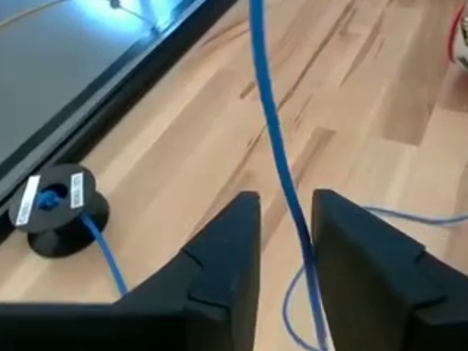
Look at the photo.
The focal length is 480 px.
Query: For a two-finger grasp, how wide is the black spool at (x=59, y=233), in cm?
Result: 5.8 cm
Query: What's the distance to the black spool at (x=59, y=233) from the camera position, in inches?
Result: 14.2 in
